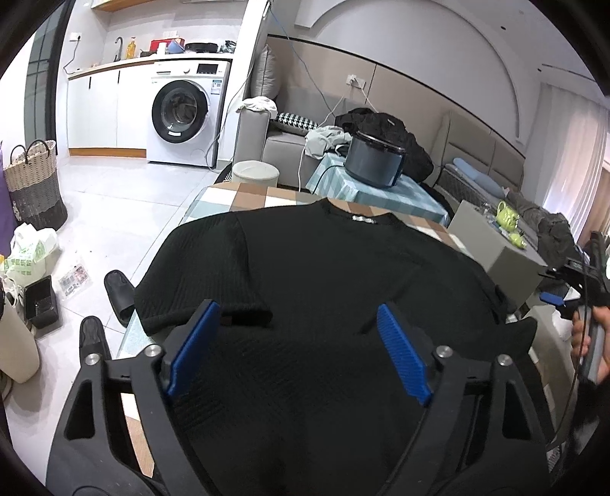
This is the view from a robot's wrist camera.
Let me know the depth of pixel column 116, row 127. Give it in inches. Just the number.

60.6

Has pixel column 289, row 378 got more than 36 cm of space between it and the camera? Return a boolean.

False

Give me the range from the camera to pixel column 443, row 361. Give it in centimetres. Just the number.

6.5

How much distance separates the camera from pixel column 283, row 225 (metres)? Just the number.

0.473

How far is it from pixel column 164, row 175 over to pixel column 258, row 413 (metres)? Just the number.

2.026

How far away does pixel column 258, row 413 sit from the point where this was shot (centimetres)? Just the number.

18.5

